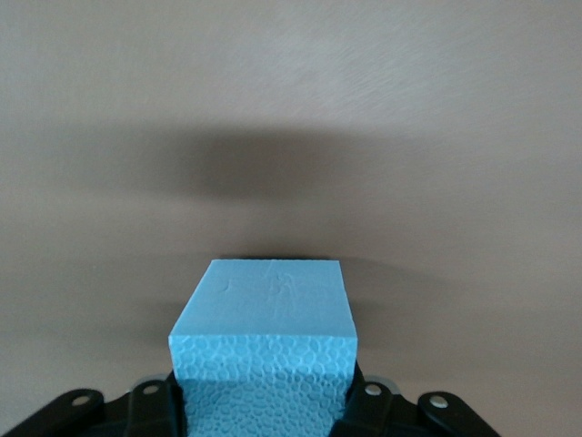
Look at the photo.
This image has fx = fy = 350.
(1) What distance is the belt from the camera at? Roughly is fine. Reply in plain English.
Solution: I can't tell, because I don't see any belt.
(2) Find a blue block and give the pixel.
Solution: column 264, row 338
